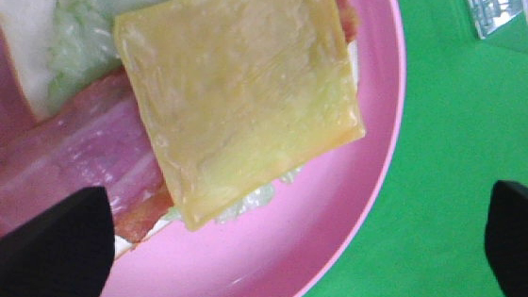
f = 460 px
<question>From the camera's view, if a tape measure were pulled out from the bacon strip at (86, 148) to reach the gripper, which way would it extend, right or left?
[a] left
[b] right</question>
<answer>b</answer>
<question>Does moving the bacon strip at (86, 148) a short way to the left in the image take it farther from the yellow cheese square at (240, 87)?
[a] yes
[b] no</question>
<answer>a</answer>
<question>Panning a tight window horizontally from the white bread slice at (24, 12) toward the yellow cheese square at (240, 87): is that a pan to the right or left?
[a] left
[b] right</question>
<answer>b</answer>
